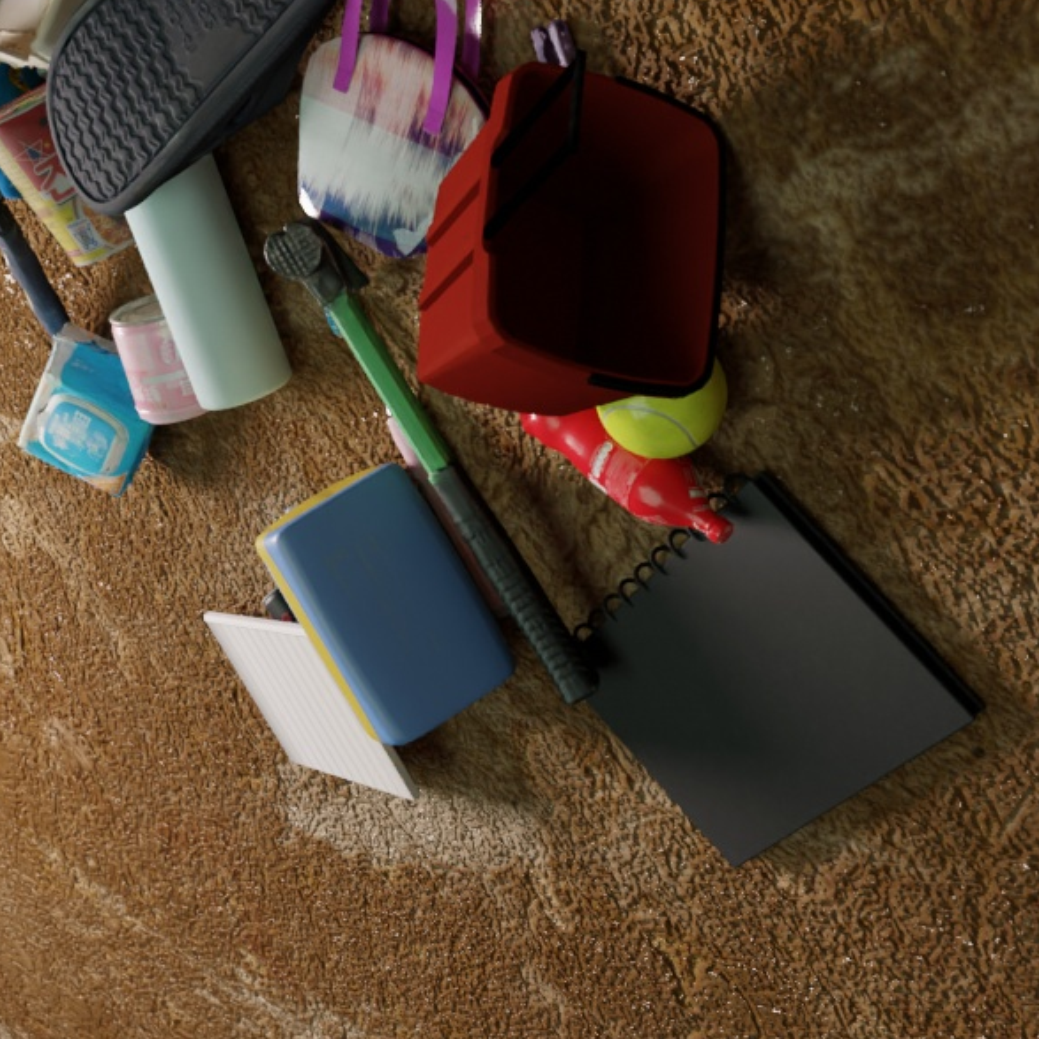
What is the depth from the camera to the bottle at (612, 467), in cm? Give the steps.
Edge pixels: (519, 416), (732, 531)
True size across the line of sight: about 12.8 cm
Size in the image = sqrt((732 - 519)^2 + (531 - 416)^2) = 242 px
Focal length: about 1620 px
Distance = focal length * true size / size in the image = 1620 * 12.8 / 242 = 85.7 cm
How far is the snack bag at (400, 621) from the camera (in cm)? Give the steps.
Edge pixels: (322, 491), (455, 714)
True size across the line of sight: about 17.0 cm
Size in the image = sqrt((455 - 322)^2 + (714 - 491)^2) = 260 px
Distance = focal length * true size / size in the image = 1620 * 17.0 / 260 = 105.9 cm
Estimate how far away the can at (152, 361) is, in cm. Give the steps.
Edge pixels: (125, 304), (177, 423)
True size across the line of sight: about 9.0 cm
Size in the image = sqrt((177 - 125)^2 + (423 - 304)^2) = 130 px
Distance = focal length * true size / size in the image = 1620 * 9.0 / 130 = 112.2 cm
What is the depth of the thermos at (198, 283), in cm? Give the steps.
Edge pixels: (169, 180), (253, 401)
True size across the line of sight: about 15.2 cm
Size in the image = sqrt((253 - 169)^2 + (401 - 180)^2) = 236 px
Distance = focal length * true size / size in the image = 1620 * 15.2 / 236 = 104.3 cm
